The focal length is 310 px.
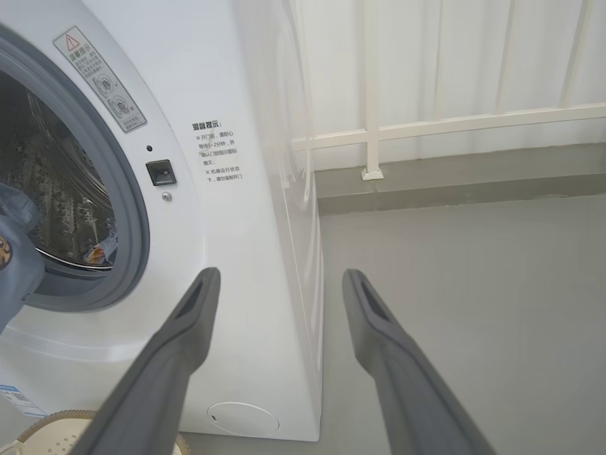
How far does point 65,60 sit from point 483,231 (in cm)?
90.2

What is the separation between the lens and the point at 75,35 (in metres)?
0.190

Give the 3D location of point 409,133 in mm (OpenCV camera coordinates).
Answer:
(307, -274, 924)

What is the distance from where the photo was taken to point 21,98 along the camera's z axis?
45.9 centimetres

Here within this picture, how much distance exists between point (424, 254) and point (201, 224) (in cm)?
66.1

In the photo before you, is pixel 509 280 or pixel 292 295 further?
pixel 509 280

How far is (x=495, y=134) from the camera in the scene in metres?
1.005

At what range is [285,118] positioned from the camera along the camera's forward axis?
300 millimetres

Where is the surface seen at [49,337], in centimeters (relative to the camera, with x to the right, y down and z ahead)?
(-34.4, 15.0, 37.5)

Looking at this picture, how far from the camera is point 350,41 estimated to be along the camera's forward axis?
0.841m

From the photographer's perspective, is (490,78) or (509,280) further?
(490,78)

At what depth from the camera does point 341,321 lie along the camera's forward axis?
63.1 centimetres

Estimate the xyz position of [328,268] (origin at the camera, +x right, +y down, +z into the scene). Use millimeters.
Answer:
(61, 103, 783)

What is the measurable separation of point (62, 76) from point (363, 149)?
89.5 cm

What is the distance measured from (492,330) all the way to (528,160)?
642mm

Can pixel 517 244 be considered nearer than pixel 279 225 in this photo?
No

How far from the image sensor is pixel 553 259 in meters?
0.716

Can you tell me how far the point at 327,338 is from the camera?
600 mm

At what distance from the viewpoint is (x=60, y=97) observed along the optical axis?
0.692 ft

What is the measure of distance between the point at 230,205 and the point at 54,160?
53.5 cm

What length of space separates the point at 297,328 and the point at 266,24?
0.270 m

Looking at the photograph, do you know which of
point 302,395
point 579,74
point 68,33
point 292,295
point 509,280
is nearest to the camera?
point 68,33

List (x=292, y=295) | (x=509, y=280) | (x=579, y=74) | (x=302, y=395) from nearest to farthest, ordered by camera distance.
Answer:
1. (x=292, y=295)
2. (x=302, y=395)
3. (x=509, y=280)
4. (x=579, y=74)
